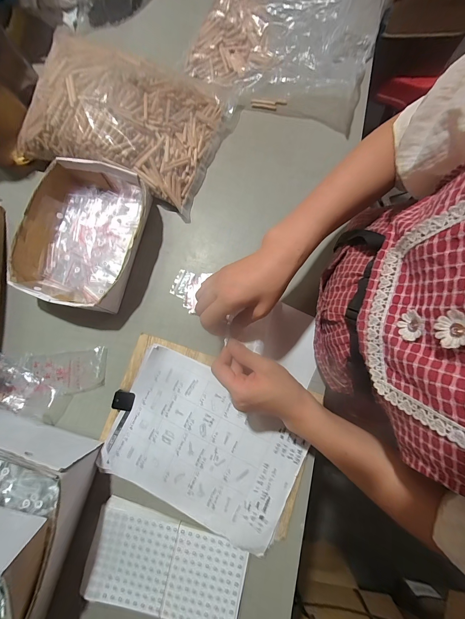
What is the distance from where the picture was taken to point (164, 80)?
48.6 centimetres

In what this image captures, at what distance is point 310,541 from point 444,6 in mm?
1791

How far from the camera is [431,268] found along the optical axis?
8.27 inches

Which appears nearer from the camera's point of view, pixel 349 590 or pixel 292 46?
pixel 292 46

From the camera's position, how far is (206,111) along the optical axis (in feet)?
1.622

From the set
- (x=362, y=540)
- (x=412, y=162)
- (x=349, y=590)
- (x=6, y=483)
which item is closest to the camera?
(x=412, y=162)

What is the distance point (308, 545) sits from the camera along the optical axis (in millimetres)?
1017

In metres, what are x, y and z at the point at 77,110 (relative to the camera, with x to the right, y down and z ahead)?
(-0.256, -0.329, 0.429)

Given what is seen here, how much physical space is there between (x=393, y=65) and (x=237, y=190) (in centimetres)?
82.5

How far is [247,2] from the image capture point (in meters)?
0.547

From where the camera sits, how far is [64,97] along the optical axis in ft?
1.424

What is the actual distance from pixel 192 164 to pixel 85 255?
10.04 inches

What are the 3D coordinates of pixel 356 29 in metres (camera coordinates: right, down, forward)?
(0.240, -0.544, 0.504)

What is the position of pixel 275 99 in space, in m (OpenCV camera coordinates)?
(0.086, -0.416, 0.515)

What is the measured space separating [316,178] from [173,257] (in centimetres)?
31.4

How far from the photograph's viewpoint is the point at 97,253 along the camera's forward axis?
0.463m

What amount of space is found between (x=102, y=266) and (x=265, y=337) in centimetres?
31.3

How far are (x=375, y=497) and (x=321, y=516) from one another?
3.300 feet

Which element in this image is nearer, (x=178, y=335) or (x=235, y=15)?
(x=178, y=335)

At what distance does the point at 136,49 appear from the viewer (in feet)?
1.991

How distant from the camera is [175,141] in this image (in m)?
0.474

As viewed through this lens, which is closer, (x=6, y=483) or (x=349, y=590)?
(x=6, y=483)

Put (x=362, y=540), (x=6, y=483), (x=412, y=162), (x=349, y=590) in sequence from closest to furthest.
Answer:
(x=412, y=162), (x=6, y=483), (x=349, y=590), (x=362, y=540)
